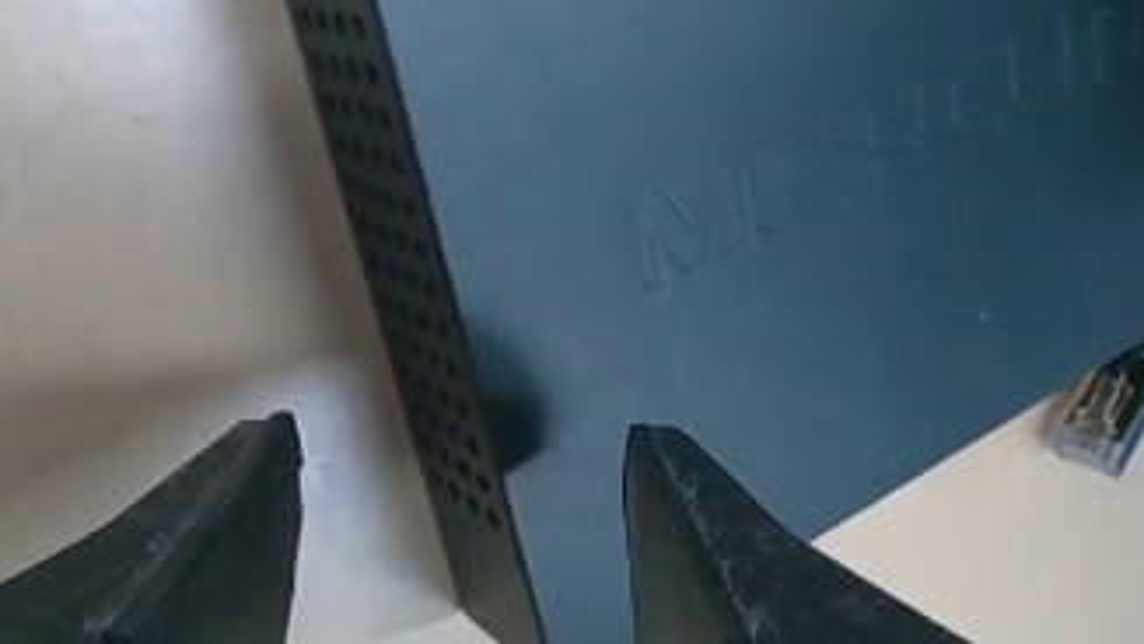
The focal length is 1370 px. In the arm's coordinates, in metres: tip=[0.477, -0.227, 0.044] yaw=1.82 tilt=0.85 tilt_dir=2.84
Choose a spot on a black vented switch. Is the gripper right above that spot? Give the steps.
Black vented switch: pixel (795, 96)
Going straight down, the gripper lands at: (359, 395)
Offset right in the image ≈ 0.048 m
Offset up in the image ≈ 0.036 m
Image right, in the arm's axes = (cos(yaw), sin(yaw)) = (cos(1.82), sin(1.82)) = (-0.247, 0.969)
Image up, in the arm's axes = (-sin(yaw), cos(yaw)) = (-0.969, -0.247)
Move = offset right * image right + offset up * image up = 0.048 * (-0.247, 0.969) + 0.036 * (-0.969, -0.247) = (-0.047, 0.038) m
Target = tip + move = (0.477, -0.227) + (-0.047, 0.038) = (0.430, -0.189) m
Distance to move = sqrt((-0.047)^2 + 0.038^2) = 0.060 m
Lined up (within 0.02 m)? 0.060 >= 0.02, so no
